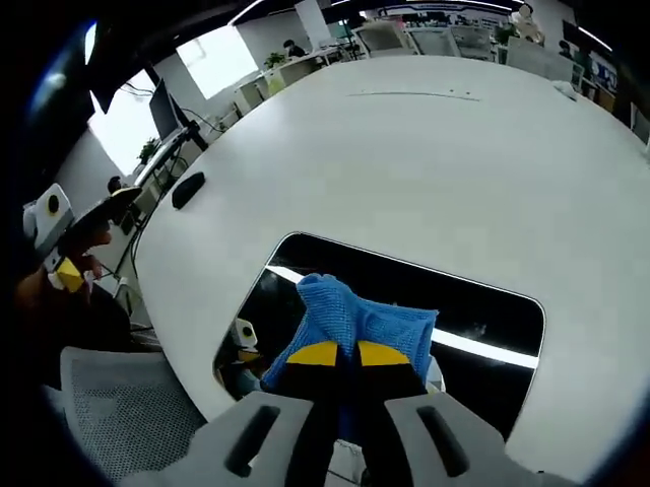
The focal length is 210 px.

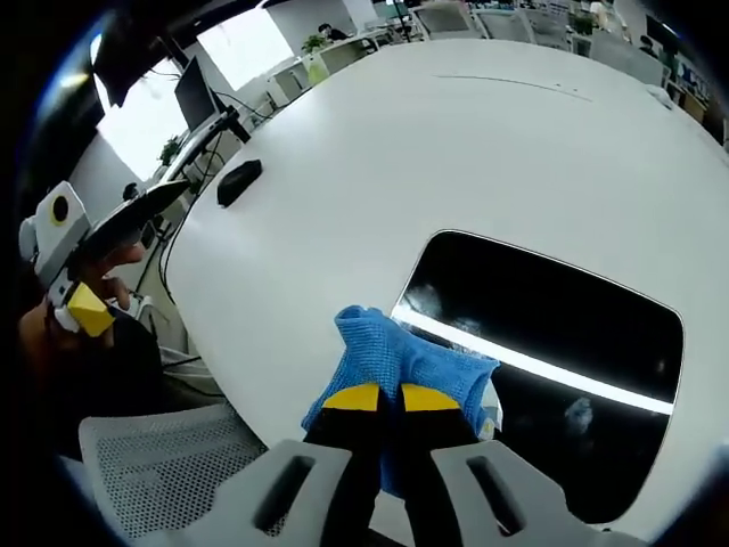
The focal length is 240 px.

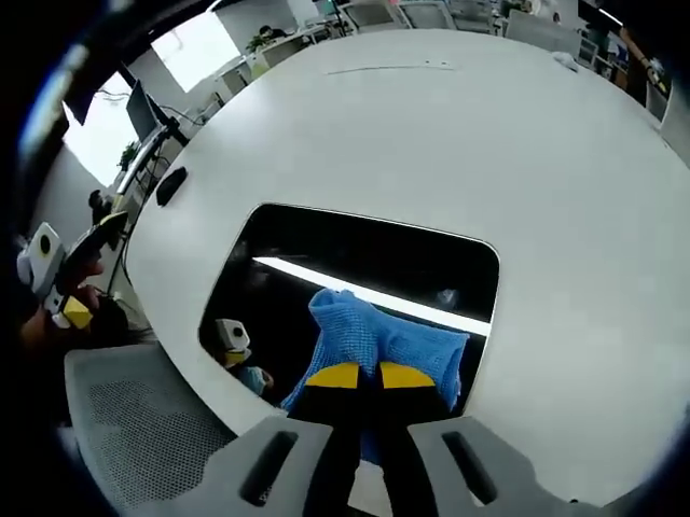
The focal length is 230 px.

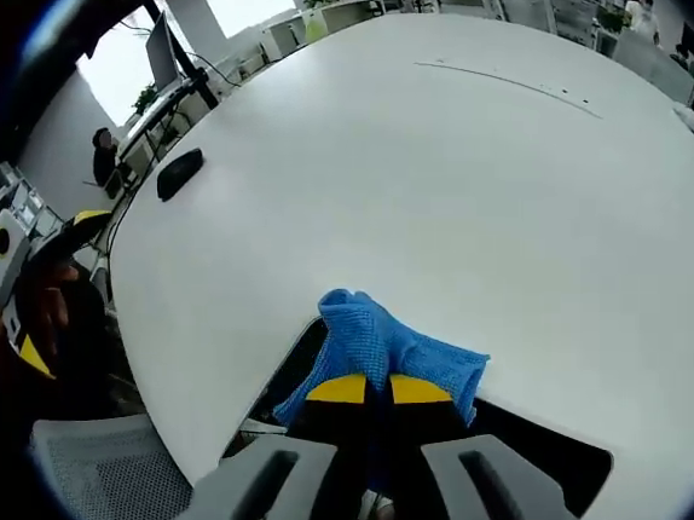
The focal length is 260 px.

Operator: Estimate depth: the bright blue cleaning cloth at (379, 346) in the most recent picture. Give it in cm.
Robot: 10.3 cm.
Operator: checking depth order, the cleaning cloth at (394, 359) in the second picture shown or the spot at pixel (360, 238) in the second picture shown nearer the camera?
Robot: The cleaning cloth at (394, 359) in the second picture shown.
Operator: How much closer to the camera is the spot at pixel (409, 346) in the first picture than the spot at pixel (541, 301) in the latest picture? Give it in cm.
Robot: 2.3 cm.
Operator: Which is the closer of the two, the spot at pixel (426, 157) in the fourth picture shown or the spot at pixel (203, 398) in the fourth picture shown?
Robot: The spot at pixel (203, 398) in the fourth picture shown.
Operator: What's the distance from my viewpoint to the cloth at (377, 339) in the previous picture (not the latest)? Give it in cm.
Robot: 10.8 cm.
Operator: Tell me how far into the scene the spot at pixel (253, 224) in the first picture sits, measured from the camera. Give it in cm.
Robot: 23.8 cm.
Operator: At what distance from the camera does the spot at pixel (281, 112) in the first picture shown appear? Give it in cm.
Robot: 48.4 cm.
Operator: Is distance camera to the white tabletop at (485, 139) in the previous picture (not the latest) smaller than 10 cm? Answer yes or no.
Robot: No.
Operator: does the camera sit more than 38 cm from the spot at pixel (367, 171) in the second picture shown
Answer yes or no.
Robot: No.
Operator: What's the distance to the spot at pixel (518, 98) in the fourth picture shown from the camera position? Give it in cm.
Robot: 21.3 cm.
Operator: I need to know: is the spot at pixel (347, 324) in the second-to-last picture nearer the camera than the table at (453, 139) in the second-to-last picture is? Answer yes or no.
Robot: Yes.
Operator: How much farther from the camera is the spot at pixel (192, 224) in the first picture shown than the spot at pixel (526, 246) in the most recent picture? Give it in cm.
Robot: 16.6 cm.
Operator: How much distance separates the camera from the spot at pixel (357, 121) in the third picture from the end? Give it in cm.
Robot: 31.6 cm.
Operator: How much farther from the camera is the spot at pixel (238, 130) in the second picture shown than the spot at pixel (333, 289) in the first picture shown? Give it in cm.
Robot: 54.6 cm.
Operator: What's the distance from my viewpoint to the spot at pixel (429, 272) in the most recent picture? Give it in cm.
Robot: 15.3 cm.
